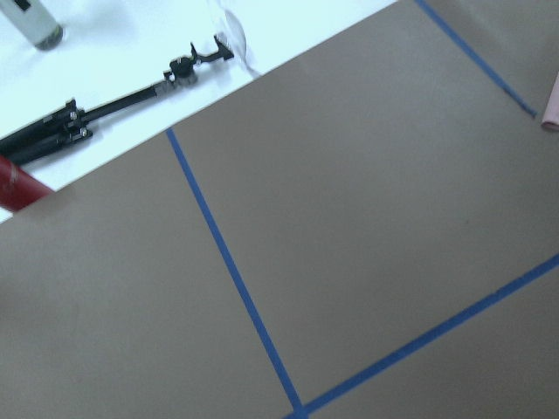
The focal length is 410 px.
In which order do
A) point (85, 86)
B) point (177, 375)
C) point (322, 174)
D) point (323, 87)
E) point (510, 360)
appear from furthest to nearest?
point (85, 86)
point (323, 87)
point (322, 174)
point (177, 375)
point (510, 360)

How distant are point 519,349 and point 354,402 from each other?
0.172 meters

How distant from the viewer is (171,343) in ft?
1.531

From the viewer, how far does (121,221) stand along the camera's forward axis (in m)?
0.541

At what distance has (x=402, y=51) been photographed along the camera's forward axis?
1.828 ft

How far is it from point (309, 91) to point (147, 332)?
0.376 m

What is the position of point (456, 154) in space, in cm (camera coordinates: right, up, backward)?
(21.2, 6.9, -48.8)

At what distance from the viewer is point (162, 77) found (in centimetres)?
75.0

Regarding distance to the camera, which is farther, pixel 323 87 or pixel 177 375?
pixel 323 87

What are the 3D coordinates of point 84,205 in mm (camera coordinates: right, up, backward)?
(-270, 9, -561)

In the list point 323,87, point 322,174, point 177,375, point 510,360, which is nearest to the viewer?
point 510,360

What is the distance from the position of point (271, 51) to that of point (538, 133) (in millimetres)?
448

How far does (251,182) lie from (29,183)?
0.353 metres

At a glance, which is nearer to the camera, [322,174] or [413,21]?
[322,174]

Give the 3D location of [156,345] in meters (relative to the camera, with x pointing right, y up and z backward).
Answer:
(-0.142, -0.154, -0.469)

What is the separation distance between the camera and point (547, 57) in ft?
1.687

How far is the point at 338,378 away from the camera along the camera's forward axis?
42.1 centimetres

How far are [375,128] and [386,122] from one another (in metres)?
0.017

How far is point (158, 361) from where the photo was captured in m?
0.462

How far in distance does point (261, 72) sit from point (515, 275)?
0.505m

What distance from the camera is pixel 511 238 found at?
0.441 meters

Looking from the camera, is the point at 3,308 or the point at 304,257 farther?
the point at 3,308

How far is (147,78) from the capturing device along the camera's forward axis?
0.757m
